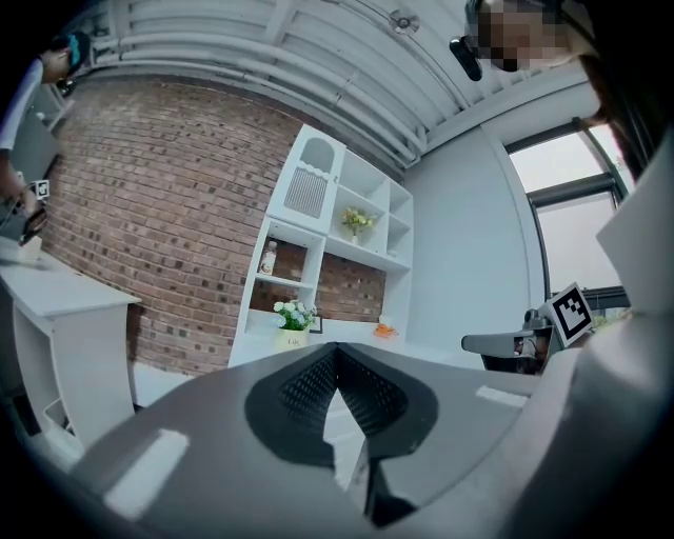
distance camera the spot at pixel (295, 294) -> 969 mm.
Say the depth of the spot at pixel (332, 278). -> 1118 mm.
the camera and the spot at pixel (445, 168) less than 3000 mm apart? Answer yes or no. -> Yes.
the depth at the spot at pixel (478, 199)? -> 1047 mm.
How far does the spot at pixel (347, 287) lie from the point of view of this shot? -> 1176 mm.
